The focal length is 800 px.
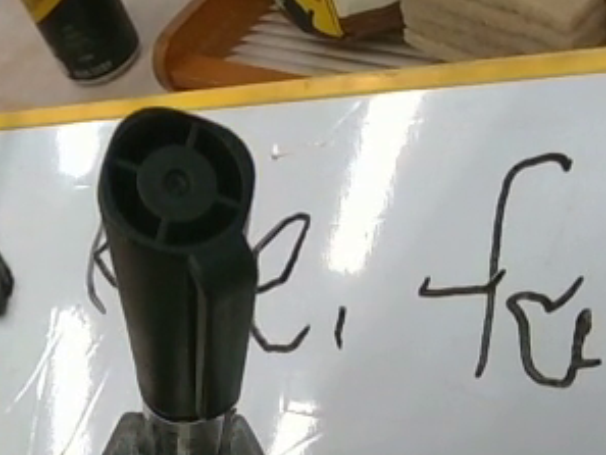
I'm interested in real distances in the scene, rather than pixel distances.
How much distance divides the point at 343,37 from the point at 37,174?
246 millimetres

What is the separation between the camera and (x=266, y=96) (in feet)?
0.686

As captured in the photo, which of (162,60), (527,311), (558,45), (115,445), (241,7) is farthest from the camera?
(241,7)

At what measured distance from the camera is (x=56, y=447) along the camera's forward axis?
228 mm

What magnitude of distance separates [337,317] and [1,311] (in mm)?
110

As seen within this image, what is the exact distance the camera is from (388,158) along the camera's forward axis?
19.8cm

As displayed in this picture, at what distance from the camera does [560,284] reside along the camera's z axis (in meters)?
0.185

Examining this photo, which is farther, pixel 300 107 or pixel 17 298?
pixel 17 298

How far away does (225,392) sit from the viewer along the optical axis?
105 mm

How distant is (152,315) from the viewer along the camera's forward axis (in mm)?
87

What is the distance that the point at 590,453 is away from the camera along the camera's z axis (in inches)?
7.08

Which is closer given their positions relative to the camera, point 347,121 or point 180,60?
point 347,121

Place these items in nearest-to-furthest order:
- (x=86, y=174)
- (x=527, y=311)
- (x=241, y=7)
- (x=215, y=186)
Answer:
(x=215, y=186)
(x=527, y=311)
(x=86, y=174)
(x=241, y=7)

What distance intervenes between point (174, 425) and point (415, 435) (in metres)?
0.097

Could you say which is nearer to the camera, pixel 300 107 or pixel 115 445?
pixel 115 445

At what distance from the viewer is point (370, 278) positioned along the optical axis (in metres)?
0.199

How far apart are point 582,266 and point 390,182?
0.047 meters

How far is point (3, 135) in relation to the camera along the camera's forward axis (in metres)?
0.248

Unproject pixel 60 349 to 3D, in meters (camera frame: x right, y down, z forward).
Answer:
(-0.072, 0.036, 0.230)

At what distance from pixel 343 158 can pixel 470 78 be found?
0.034 m

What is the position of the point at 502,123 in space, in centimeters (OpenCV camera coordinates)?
(4.4, -2.3, 19.0)

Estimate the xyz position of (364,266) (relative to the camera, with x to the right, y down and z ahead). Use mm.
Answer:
(15, 10, 199)

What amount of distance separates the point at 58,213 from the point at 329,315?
0.090 meters
